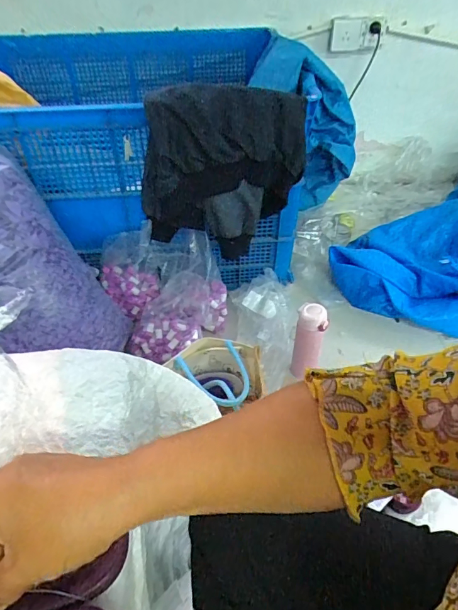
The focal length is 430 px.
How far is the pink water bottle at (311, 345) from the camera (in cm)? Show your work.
Endpoints: (315, 303), (301, 378)
True span ≈ 17.9 cm
Span in the image = √((315 − 301)² + (378 − 303)²) = 76 px
Depth = focal length × true span / span in the image = 430 × 17.9 / 76 = 101.3 cm
